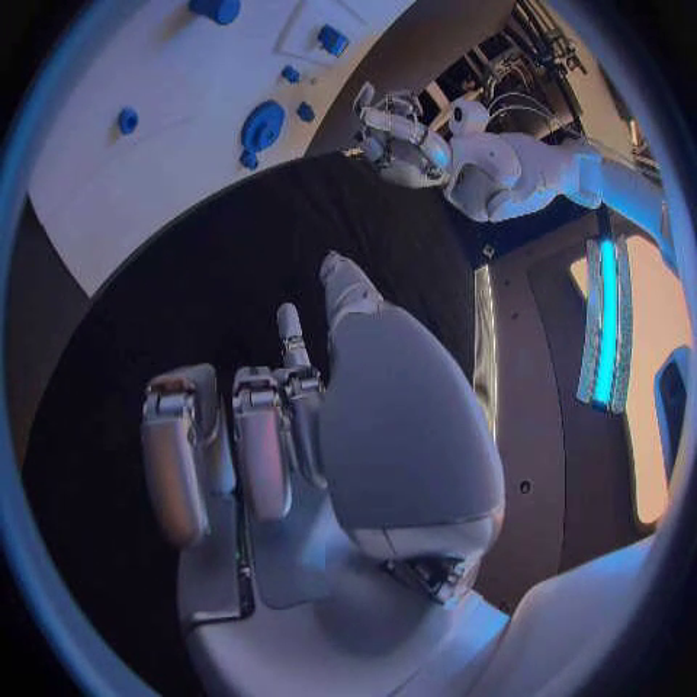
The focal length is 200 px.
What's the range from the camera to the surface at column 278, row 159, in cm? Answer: 26.5
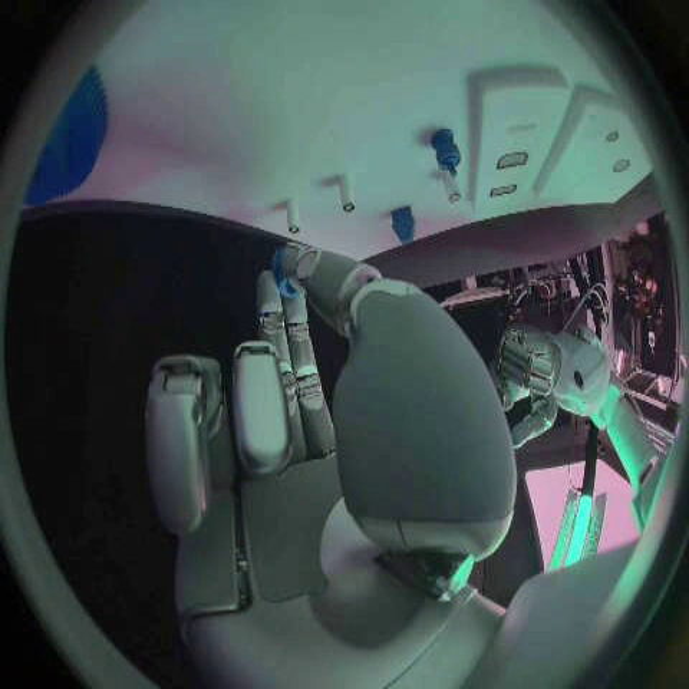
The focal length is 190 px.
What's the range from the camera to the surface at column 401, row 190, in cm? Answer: 12.4
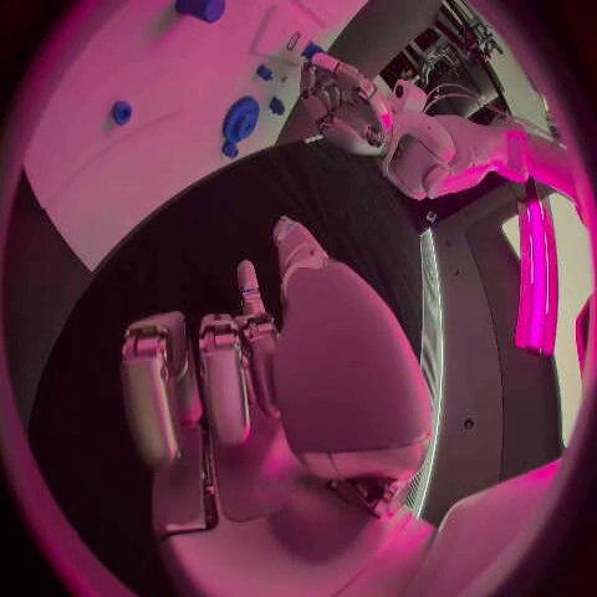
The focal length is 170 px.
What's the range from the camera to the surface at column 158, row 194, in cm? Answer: 15.9
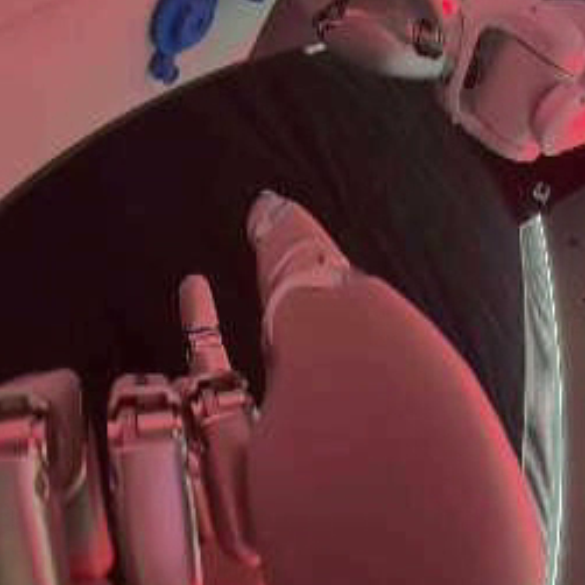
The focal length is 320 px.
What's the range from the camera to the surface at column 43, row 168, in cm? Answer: 19.2
